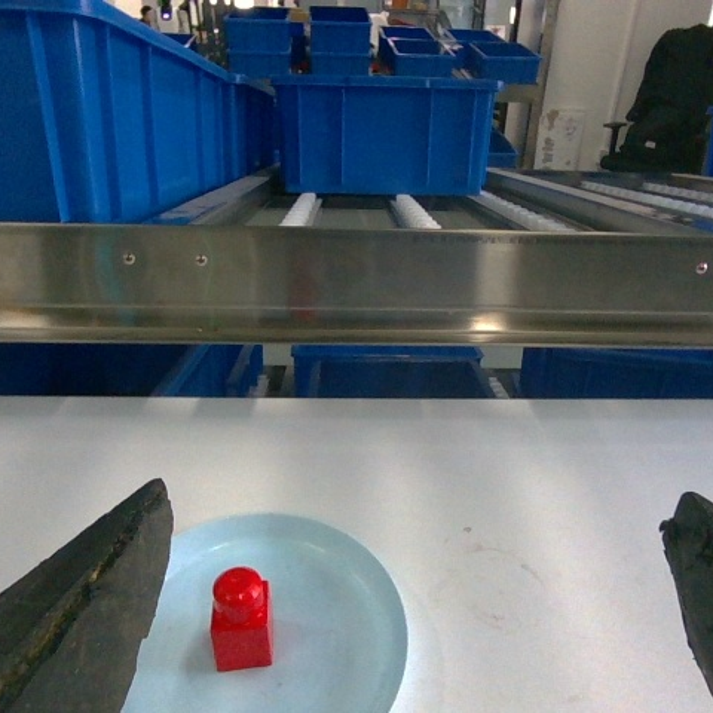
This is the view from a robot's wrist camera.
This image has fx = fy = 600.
> Looking at the picture, what's the actual width of the red block located at (241, 618)?
0.03 m
